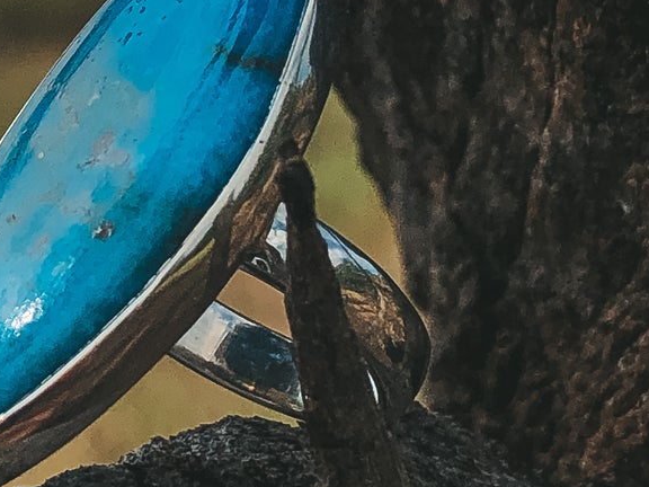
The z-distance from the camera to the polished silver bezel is 128 millimeters.
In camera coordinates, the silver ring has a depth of 131 millimeters.
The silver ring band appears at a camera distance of 156 millimeters.
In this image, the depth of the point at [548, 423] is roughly 158 millimeters.
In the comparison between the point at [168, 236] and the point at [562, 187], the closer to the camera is the point at [168, 236].
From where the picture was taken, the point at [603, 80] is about 148 millimeters away.
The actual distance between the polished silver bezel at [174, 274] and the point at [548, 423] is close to 40 millimeters.
